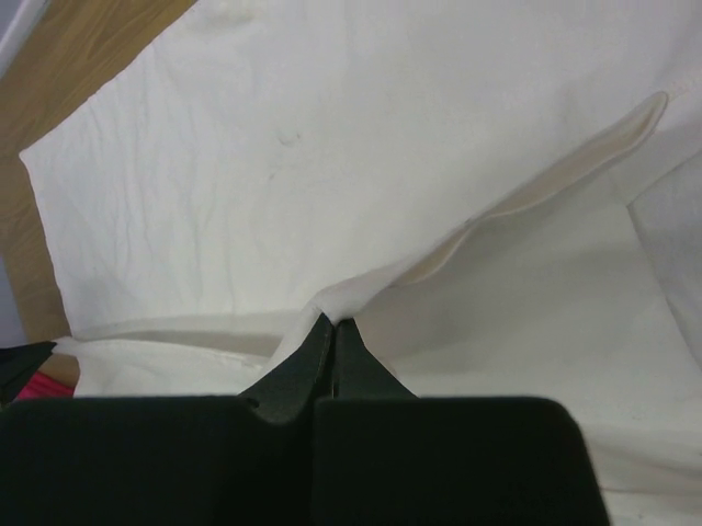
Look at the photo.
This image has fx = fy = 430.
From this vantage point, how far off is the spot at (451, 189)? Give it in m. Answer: ~0.212 m
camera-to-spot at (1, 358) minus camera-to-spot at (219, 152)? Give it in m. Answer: ~0.152 m
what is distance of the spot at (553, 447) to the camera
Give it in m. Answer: ~0.031 m
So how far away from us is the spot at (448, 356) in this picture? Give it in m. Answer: ~0.224 m
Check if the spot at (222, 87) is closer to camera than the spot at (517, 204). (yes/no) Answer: No
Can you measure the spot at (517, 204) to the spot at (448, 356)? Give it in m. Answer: ~0.086 m
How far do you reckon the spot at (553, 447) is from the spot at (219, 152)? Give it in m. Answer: ~0.313 m
